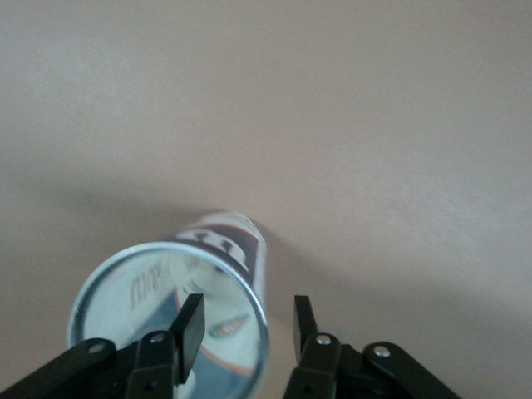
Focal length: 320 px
[request] I need to line up with the can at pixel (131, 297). How far sideways, in inches?
[reply] 2.5 inches left
[request] How far is it, along the gripper's heading, from the fingertips to the can, in inches?
[reply] about 0.4 inches
